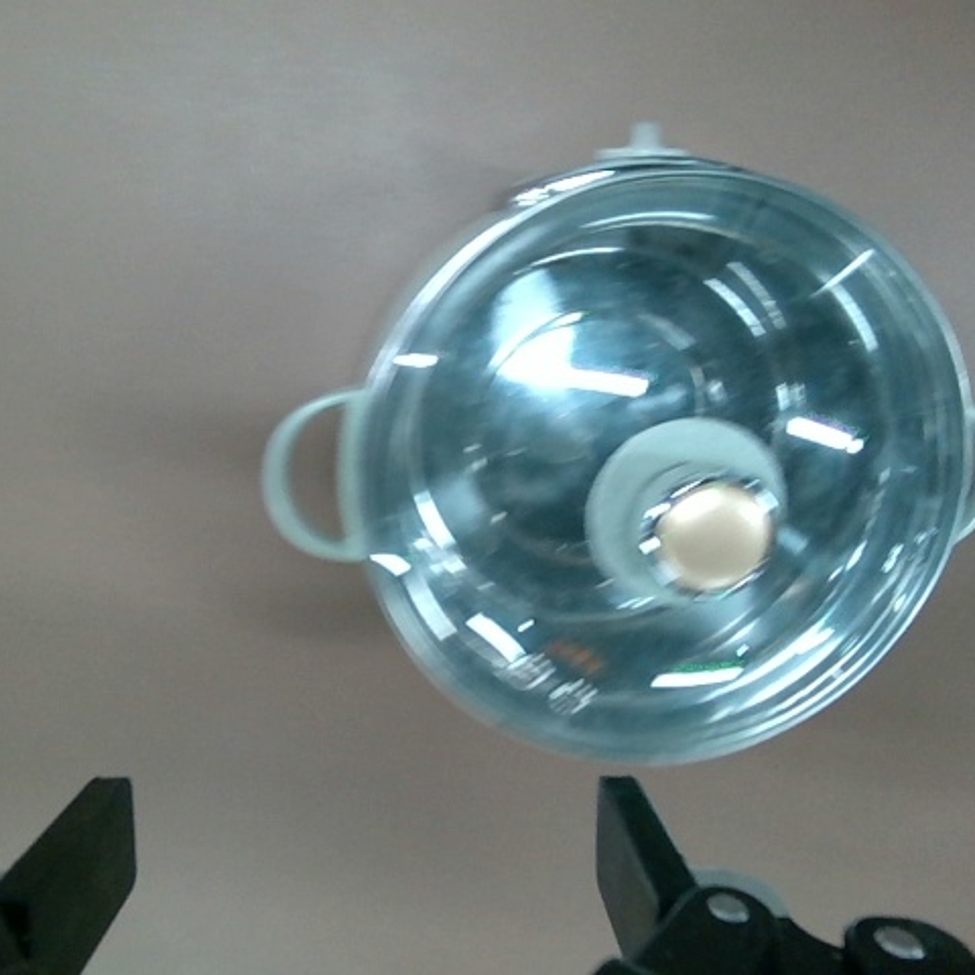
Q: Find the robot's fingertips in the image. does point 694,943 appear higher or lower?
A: lower
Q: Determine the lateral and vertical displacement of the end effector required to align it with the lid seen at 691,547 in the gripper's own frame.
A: right 101 millimeters, then up 37 millimeters
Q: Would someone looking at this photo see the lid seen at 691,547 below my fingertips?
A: no
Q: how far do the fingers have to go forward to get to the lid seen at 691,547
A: 99 millimeters
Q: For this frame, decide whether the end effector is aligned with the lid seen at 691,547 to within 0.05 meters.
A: no
